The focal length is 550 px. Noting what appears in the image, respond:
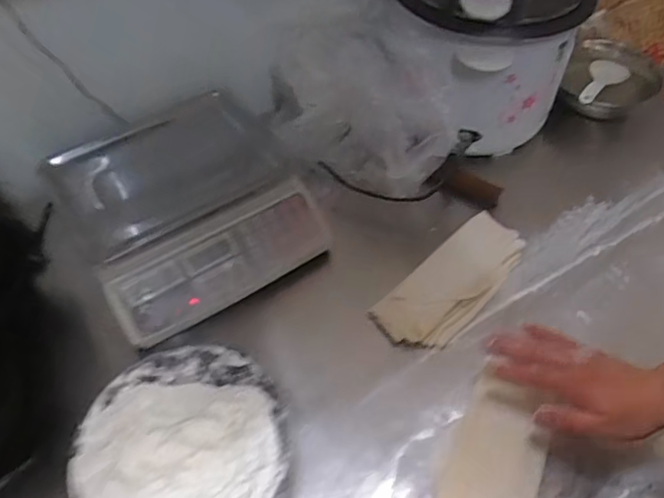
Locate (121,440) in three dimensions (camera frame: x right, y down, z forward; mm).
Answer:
(-193, 175, 509)

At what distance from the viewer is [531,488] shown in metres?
0.534

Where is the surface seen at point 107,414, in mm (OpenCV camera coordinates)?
(-215, 158, 532)

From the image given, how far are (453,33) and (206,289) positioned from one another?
0.438m

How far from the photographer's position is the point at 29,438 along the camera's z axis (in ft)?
1.724

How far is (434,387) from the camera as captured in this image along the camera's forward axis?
0.627m

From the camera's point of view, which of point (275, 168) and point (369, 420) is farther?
point (275, 168)

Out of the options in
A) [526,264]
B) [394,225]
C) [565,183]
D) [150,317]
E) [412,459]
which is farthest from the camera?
[565,183]

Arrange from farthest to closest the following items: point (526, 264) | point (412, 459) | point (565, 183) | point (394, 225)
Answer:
point (565, 183) > point (394, 225) > point (526, 264) > point (412, 459)

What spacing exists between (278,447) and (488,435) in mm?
218

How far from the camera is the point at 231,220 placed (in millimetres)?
670

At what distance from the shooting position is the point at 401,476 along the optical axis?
56.9 centimetres

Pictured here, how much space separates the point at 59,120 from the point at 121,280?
0.822 ft

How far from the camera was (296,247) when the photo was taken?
2.341 ft

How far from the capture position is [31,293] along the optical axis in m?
0.700

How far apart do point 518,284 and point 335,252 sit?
0.800ft

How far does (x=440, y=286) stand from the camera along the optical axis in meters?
0.668

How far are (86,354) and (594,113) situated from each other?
0.852 metres

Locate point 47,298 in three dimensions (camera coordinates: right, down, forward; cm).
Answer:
(-37.3, 6.5, 73.3)

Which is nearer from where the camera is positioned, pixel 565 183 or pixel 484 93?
pixel 484 93

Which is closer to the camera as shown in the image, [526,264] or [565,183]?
[526,264]

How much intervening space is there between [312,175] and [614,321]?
440 millimetres

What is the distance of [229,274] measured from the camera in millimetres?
670
